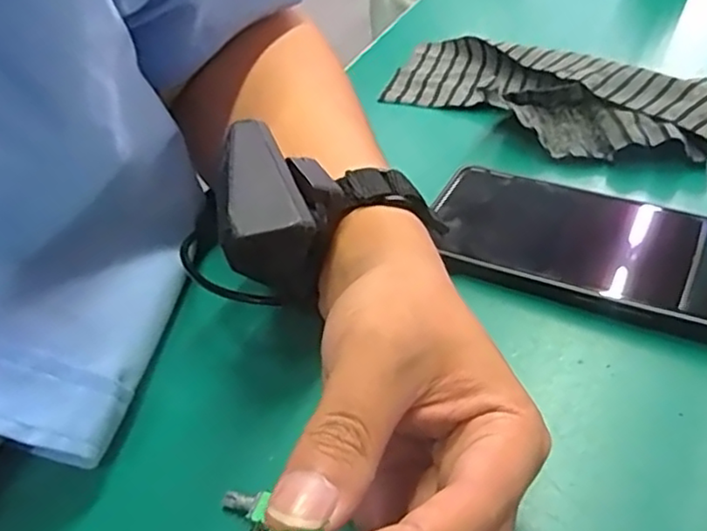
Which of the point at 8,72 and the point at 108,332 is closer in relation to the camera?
the point at 8,72

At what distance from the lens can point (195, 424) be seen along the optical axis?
0.288m

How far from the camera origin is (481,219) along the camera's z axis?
342mm

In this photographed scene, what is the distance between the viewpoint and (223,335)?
0.316 metres

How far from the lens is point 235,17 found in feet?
1.124

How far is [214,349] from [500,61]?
305 mm

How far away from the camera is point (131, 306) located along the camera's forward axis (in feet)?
0.988

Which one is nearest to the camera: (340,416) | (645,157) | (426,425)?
(340,416)

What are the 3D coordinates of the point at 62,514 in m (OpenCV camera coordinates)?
(-0.115, 0.101, 0.269)

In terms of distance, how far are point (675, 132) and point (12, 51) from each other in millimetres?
320

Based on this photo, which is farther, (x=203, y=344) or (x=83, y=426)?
(x=203, y=344)

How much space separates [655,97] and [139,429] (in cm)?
34.1

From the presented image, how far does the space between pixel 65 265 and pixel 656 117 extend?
321 millimetres

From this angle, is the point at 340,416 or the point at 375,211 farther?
the point at 375,211

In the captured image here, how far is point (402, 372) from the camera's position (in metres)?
0.185

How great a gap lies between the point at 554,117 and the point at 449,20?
136.1 centimetres

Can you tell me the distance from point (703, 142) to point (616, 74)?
74 millimetres

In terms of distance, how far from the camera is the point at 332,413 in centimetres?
17.4

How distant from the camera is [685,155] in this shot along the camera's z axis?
1.195ft

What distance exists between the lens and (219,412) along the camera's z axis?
29.1 cm

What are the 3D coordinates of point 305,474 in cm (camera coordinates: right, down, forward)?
(-1.2, 5.2, 16.0)

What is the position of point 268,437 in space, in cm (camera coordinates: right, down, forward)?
(-3.5, 7.3, 27.6)

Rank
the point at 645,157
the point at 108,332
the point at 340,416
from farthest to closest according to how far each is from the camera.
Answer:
1. the point at 645,157
2. the point at 108,332
3. the point at 340,416
